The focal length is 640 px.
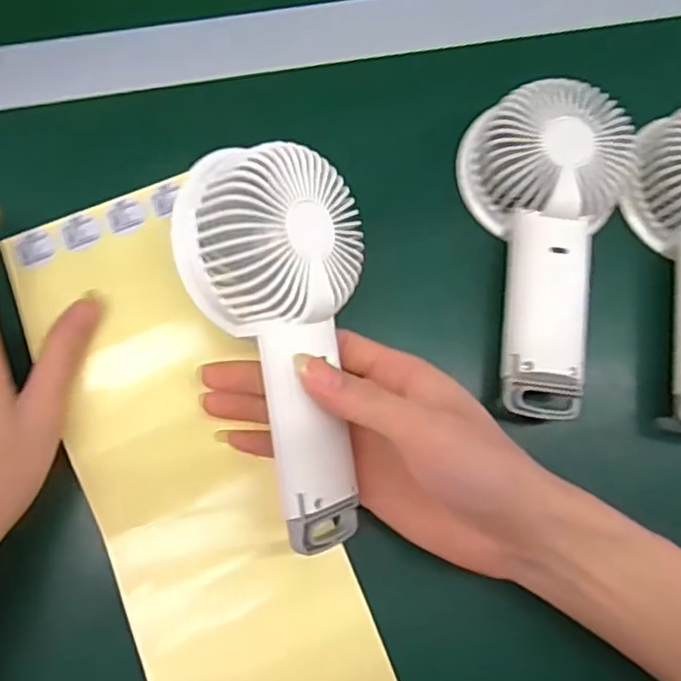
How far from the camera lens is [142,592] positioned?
12.18 inches

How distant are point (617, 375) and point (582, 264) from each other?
3.00 inches

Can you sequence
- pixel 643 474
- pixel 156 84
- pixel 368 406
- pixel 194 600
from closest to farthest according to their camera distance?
pixel 368 406 → pixel 194 600 → pixel 643 474 → pixel 156 84

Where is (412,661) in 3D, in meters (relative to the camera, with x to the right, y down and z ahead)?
(0.035, 0.160, 0.325)

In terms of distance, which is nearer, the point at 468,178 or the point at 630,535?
the point at 630,535

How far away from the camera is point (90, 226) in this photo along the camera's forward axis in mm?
343

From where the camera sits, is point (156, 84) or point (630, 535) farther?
point (156, 84)

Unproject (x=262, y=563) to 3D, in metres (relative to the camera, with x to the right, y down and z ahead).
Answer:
(-0.040, 0.113, 0.322)

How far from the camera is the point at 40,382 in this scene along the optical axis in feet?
0.947

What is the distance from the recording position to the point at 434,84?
0.486 meters

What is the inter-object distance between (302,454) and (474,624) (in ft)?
0.413

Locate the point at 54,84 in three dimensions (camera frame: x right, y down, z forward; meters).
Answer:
(-0.185, -0.165, 0.395)

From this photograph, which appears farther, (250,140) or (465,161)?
(250,140)

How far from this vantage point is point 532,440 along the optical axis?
374 millimetres

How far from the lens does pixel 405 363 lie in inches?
11.88

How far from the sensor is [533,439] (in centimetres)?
37.3

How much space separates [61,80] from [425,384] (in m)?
0.306

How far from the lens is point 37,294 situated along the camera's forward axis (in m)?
0.330

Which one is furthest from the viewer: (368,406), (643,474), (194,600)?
(643,474)

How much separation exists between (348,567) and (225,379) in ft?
0.370

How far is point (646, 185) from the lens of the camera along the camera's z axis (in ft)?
1.206

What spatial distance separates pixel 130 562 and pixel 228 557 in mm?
48

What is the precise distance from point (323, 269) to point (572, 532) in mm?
154
